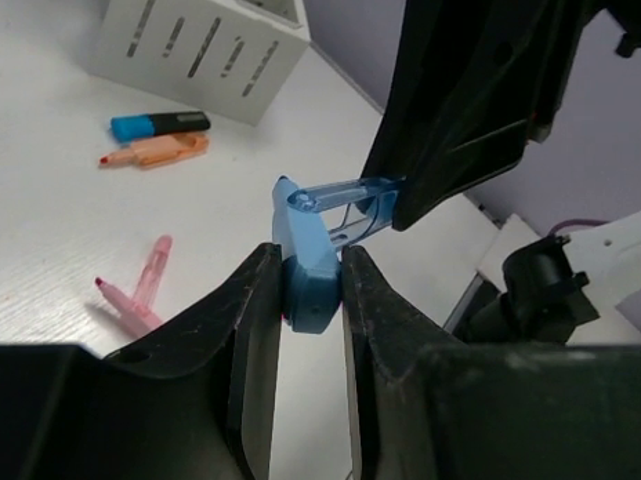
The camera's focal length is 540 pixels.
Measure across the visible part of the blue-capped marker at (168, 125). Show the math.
Physical size ~ 10.0 cm
Endpoints: (112, 131), (209, 121)
Apparent size = sqrt((209 - 112)**2 + (131 - 121)**2) = 98 px
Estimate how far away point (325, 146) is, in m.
0.676
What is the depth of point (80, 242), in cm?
41.4
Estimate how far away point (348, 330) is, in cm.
8.7
